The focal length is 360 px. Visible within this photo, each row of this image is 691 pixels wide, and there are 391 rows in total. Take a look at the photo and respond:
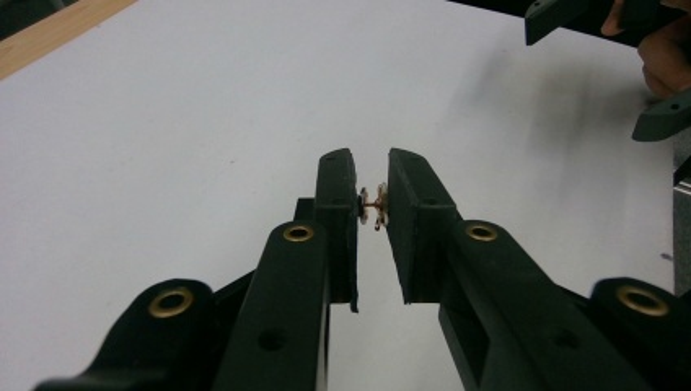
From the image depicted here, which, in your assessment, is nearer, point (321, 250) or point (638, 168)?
point (321, 250)

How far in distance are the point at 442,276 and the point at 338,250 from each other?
1.00 inches

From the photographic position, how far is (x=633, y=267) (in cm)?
20.4

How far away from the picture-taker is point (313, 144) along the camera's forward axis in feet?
0.862

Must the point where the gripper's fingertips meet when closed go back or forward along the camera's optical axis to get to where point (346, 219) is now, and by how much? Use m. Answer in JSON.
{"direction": "back", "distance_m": 0.029}

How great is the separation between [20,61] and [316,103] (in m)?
0.291

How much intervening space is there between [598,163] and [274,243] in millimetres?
264

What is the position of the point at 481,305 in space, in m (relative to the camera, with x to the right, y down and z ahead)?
(0.024, 0.019, 0.062)

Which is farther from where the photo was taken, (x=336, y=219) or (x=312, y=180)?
(x=312, y=180)

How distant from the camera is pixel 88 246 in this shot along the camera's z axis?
0.215 metres

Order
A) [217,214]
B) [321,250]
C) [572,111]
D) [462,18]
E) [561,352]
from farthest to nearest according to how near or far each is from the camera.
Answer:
1. [462,18]
2. [572,111]
3. [217,214]
4. [321,250]
5. [561,352]

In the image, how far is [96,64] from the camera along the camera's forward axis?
0.323m

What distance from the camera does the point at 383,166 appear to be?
0.818 ft

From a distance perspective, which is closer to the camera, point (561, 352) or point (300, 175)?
point (561, 352)

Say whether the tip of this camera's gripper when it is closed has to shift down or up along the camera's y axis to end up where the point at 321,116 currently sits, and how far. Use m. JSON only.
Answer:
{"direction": "up", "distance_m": 0.065}

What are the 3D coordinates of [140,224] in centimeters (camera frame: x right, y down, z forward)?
(-13.1, 1.8, 22.5)

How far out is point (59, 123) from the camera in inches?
10.97

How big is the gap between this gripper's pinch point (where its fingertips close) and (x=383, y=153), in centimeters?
14.9

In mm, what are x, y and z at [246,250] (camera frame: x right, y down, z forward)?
(-60, 33, 214)

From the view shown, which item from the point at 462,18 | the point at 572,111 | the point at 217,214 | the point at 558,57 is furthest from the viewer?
the point at 462,18

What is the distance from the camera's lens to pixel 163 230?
8.72 inches

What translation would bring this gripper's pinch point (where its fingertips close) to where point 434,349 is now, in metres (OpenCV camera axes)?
(0.035, 0.077, 0.069)

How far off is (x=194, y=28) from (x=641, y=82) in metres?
0.414

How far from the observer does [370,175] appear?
245 millimetres

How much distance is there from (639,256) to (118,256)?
311mm

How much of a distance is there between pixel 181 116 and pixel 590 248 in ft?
0.993

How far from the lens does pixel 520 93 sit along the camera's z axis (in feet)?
0.956
